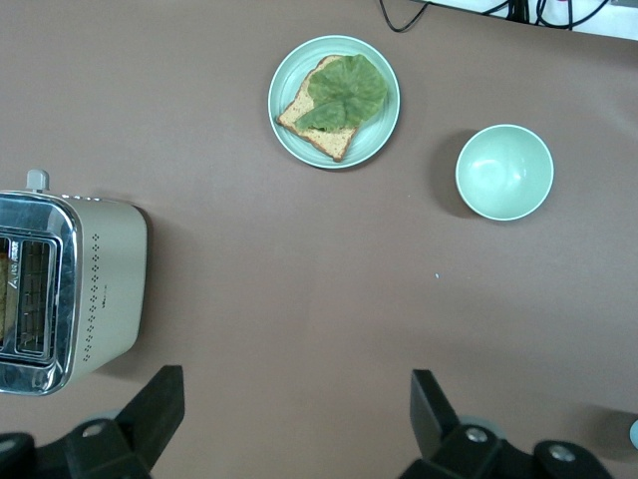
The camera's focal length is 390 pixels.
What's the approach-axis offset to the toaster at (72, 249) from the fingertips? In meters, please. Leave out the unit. 0.302
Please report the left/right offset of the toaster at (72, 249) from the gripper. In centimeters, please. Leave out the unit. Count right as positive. -29.2
